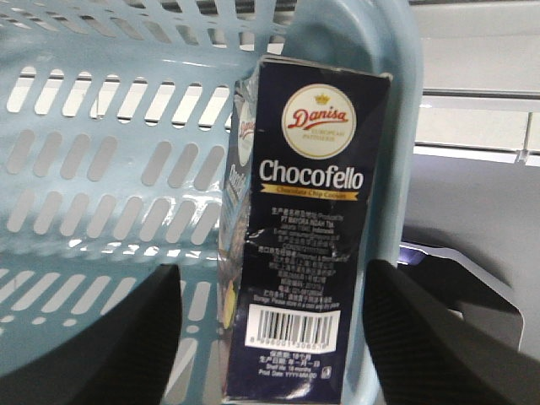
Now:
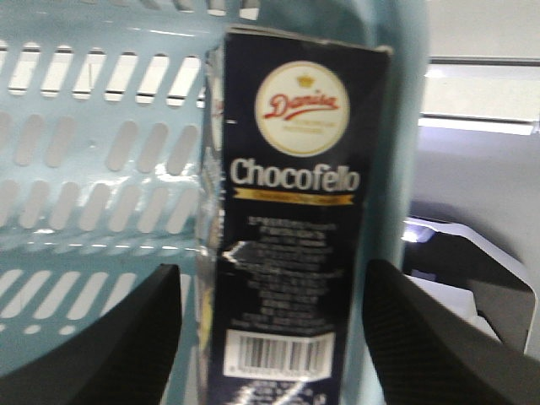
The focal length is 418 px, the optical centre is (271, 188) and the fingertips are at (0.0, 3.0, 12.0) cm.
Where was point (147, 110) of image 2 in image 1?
[180, 132]
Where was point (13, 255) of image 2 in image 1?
[50, 260]
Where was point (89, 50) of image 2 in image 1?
[133, 79]
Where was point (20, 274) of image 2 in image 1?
[58, 276]
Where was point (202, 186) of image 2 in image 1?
[225, 199]
